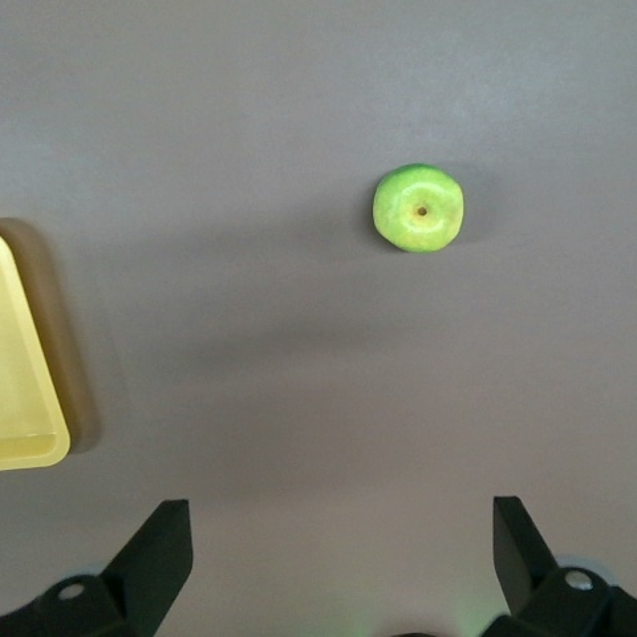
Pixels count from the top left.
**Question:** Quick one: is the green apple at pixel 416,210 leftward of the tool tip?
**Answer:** Nope.

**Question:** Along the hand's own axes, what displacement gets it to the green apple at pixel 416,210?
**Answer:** Right by 4.7 cm, up by 12.1 cm, forward by 28.5 cm.

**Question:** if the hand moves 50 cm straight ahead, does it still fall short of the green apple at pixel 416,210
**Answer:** Nope.

